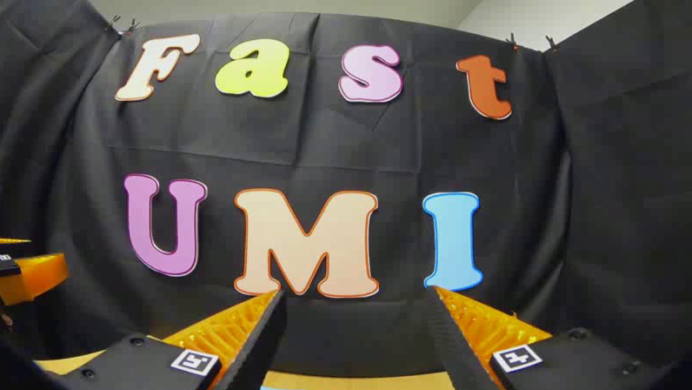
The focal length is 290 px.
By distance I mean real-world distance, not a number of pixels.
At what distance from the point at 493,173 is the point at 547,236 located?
0.31 m

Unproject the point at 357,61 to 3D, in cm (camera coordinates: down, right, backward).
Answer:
(-47.7, 3.4, -78.7)

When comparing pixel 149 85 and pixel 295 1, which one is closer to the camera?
pixel 149 85

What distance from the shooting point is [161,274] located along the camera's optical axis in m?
0.61

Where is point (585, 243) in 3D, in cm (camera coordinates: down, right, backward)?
(20.4, 74.8, -62.4)

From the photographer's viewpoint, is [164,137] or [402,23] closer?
[164,137]

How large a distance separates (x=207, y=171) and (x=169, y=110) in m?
0.25

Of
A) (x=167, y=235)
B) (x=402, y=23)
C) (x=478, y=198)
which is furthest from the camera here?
(x=402, y=23)

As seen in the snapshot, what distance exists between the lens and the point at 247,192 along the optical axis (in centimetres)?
68.1

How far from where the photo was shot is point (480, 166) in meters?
0.74

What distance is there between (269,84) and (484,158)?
68.3cm

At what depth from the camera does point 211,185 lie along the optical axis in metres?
0.67

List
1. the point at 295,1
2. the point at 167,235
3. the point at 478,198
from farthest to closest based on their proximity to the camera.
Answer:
the point at 295,1
the point at 478,198
the point at 167,235

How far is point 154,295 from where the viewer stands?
0.60m

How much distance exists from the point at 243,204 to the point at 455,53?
2.999 ft

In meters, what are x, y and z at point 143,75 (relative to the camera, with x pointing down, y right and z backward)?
(-0.409, -0.670, -0.638)

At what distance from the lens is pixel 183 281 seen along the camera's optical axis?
0.63 m

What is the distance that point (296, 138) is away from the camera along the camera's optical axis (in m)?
0.72

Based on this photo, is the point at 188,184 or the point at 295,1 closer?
the point at 188,184

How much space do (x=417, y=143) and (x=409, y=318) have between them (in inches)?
21.60

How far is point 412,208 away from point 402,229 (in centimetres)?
6.7

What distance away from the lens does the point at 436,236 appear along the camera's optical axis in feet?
2.29

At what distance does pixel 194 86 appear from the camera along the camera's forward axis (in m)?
0.68
